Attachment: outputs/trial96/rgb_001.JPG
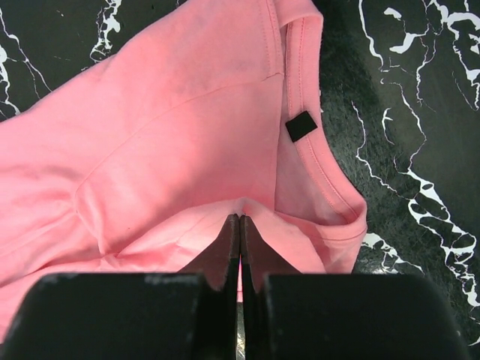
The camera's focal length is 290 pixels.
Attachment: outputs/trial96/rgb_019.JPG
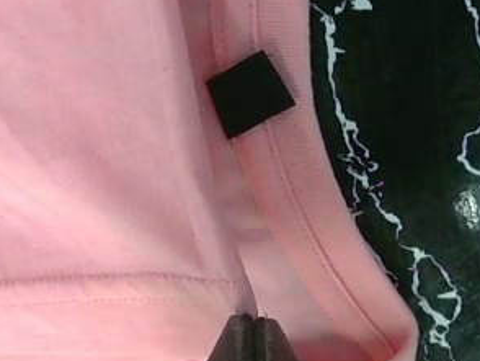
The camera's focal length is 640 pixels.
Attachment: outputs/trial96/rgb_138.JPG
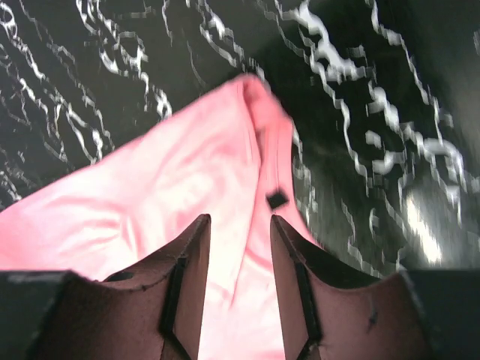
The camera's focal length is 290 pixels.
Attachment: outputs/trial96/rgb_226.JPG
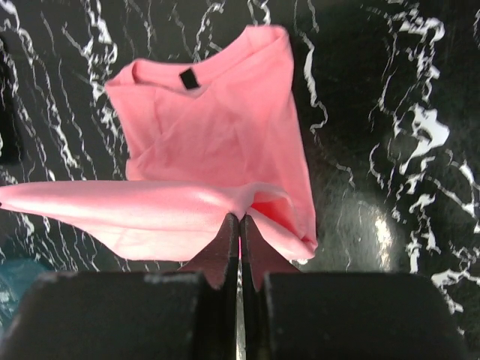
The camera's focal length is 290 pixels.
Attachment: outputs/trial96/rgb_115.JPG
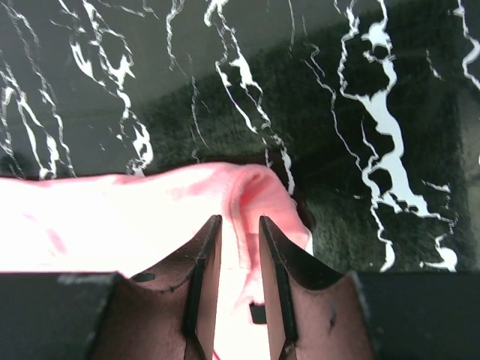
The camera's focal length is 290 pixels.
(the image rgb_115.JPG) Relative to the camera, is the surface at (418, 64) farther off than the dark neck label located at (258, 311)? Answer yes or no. No.
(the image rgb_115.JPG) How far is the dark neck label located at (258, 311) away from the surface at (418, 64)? 168mm.
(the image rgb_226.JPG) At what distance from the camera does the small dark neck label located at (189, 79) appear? 311mm.
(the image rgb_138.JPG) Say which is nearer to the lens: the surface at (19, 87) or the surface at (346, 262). The surface at (346, 262).
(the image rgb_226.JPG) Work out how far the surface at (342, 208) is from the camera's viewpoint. 290mm.
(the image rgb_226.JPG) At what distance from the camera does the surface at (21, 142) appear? 455mm.
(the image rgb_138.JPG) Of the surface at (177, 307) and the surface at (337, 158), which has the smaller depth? The surface at (177, 307).
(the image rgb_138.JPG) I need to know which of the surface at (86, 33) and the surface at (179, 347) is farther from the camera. The surface at (86, 33).
